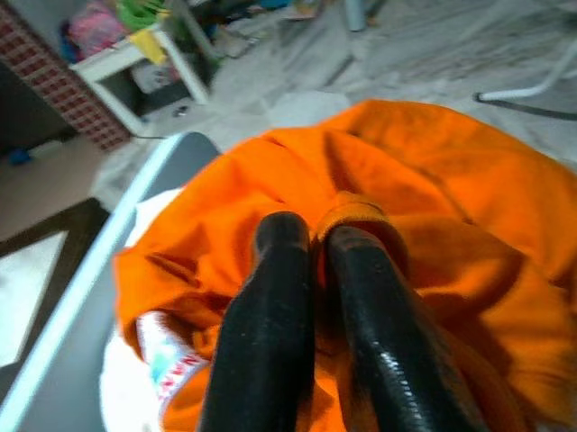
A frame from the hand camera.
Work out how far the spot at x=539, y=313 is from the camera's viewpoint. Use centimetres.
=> 14.0 cm
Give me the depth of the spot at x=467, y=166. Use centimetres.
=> 20.1 cm
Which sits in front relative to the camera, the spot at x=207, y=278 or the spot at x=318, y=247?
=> The spot at x=318, y=247
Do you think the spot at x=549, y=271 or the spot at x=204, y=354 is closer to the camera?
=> The spot at x=549, y=271
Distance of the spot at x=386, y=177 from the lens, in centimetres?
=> 20.0 cm
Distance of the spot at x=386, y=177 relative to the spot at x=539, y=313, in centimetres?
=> 9.5 cm
